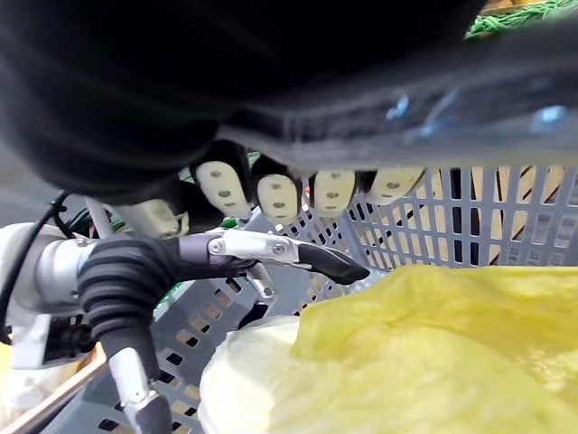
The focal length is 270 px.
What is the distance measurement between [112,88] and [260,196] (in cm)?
5.2

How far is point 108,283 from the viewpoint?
6.74 inches

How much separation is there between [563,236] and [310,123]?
253 mm

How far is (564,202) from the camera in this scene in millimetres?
192

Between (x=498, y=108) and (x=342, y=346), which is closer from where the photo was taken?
(x=498, y=108)

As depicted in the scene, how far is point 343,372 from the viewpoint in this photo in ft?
0.531

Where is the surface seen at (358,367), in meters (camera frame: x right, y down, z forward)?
(0.045, 0.082, 0.160)

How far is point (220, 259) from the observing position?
0.644ft

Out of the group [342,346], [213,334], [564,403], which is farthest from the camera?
[213,334]

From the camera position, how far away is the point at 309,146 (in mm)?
61

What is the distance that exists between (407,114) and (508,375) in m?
0.150

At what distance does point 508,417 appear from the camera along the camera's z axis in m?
0.121

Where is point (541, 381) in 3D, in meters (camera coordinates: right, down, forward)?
(0.123, 0.073, 0.127)

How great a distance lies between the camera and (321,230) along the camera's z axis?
331 mm

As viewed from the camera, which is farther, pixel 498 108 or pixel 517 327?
pixel 517 327

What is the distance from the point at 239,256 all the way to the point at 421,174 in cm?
14.3

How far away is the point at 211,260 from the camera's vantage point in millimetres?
195

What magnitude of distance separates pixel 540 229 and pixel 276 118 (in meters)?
0.254

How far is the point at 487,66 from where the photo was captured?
1.73 inches

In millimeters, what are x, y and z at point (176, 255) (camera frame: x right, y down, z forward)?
(-72, 19, 188)

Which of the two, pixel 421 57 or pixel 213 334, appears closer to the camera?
pixel 421 57

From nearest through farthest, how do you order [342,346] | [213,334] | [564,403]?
1. [564,403]
2. [342,346]
3. [213,334]

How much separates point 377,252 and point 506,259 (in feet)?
0.393
